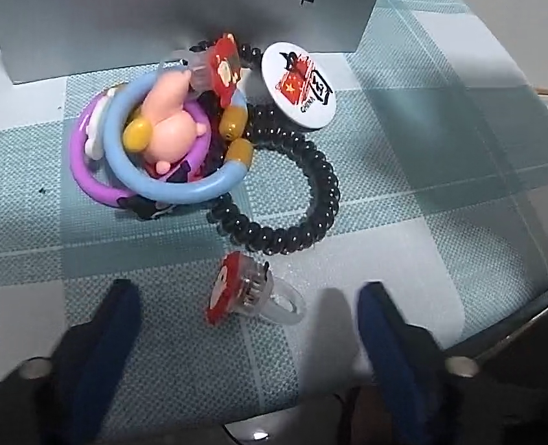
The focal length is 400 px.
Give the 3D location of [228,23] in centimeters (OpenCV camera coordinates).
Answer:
(-1.9, -8.9, 16.3)

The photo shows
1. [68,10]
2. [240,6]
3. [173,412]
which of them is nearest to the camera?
[173,412]

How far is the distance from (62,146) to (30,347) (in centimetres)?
8.1

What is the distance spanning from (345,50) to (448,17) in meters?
0.113

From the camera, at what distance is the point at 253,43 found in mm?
178

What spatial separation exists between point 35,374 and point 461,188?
177 mm

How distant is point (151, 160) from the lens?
13.0cm

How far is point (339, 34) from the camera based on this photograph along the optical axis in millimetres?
186

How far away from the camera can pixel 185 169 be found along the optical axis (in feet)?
0.411

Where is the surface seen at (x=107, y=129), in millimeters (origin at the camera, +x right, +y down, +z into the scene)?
(-55, -31, 123)

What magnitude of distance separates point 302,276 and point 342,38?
0.416 feet

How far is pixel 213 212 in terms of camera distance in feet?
0.444

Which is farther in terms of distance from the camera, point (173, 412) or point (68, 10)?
point (68, 10)

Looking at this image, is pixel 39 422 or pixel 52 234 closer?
pixel 39 422

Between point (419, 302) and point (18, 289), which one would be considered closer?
point (18, 289)

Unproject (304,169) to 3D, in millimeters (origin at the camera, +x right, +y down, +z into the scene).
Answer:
(12, -21, 158)

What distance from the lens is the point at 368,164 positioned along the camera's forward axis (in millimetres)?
167

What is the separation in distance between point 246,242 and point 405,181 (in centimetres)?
7.7

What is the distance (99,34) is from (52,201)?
0.249ft

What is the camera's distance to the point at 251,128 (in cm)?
15.1

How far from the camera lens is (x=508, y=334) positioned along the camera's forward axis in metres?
0.139

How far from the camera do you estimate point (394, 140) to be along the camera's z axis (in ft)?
0.578

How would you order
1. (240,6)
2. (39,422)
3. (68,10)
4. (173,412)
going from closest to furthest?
(39,422) → (173,412) → (68,10) → (240,6)
